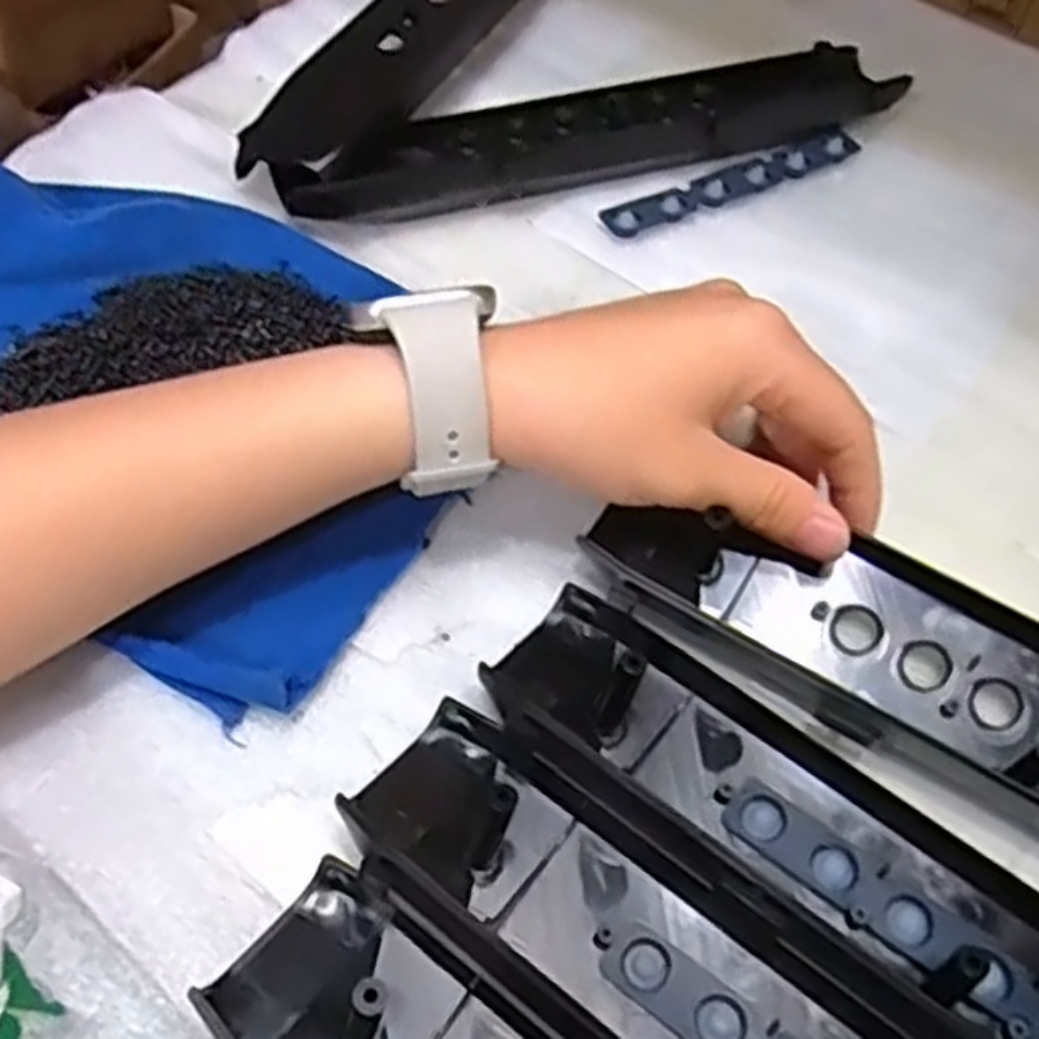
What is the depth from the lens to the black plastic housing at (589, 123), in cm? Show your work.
Opposite edges: (279, 196), (911, 78)
Actual span across the view ≈ 27.2 cm
Span in the image = sqrt((911 - 279)^2 + (196 - 78)^2) = 643 px
Focal length ≈ 1050 px
Distance from the camera = focal length * actual span / span in the image = 1050 * 27.2 / 643 = 44.4 cm
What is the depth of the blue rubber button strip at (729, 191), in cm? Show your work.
Opposite edges: (606, 228), (853, 138)
Actual span across the view ≈ 11.1 cm
Span in the image = sqrt((853 - 606)^2 + (228 - 138)^2) = 263 px
Distance from the camera = focal length * actual span / span in the image = 1050 * 11.1 / 263 = 44.3 cm
